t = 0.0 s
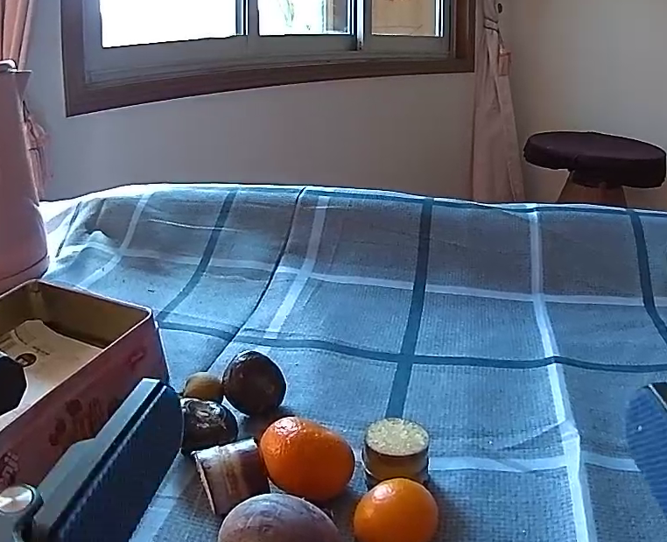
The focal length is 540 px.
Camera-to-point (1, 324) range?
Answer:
380 mm
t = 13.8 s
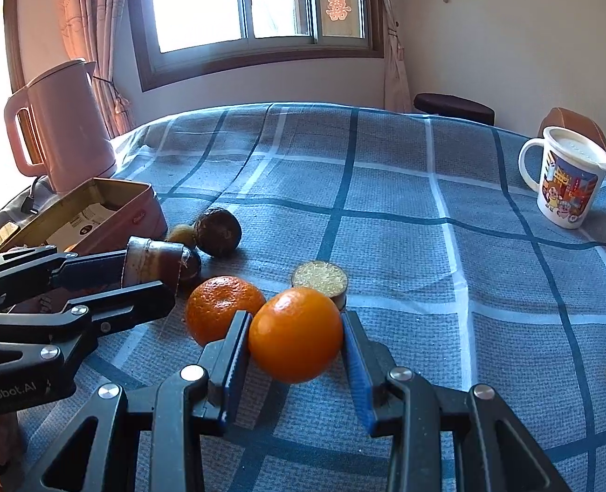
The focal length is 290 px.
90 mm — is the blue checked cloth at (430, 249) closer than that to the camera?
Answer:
No
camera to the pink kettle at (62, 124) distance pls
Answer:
310 mm
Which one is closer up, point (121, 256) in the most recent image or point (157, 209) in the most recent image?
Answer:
Point (121, 256) in the most recent image
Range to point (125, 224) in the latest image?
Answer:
216 mm
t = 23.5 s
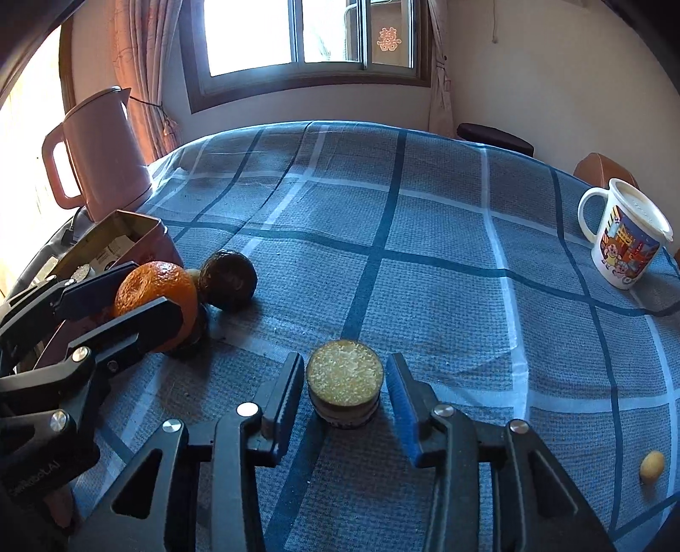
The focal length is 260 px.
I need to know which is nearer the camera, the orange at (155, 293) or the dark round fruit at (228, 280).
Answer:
The orange
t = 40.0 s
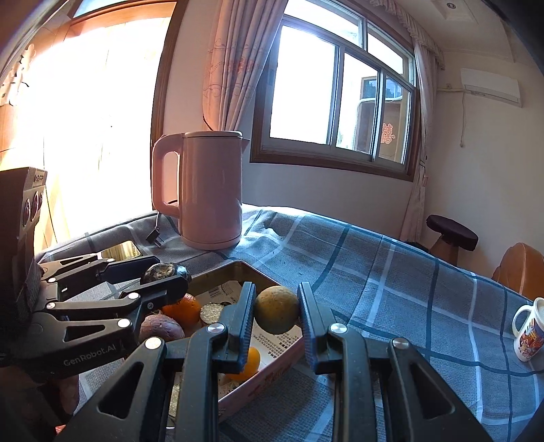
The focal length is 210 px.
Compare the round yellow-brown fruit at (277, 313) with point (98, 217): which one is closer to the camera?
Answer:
The round yellow-brown fruit at (277, 313)
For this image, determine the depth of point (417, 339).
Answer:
221 mm
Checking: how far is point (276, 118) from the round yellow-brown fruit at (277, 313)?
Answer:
1310 mm
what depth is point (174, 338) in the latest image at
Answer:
170 mm
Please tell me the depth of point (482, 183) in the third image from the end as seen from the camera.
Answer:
307 mm
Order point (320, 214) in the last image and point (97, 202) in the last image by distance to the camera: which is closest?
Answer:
Point (97, 202) in the last image
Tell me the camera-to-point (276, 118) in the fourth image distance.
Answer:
1165 mm
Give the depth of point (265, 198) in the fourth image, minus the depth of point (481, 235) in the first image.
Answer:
767 mm
